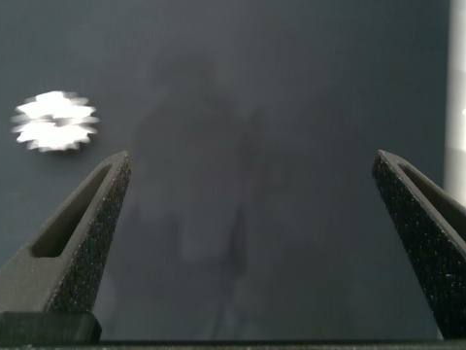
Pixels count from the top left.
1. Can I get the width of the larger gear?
about 6.8 centimetres
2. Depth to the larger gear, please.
about 27.6 centimetres
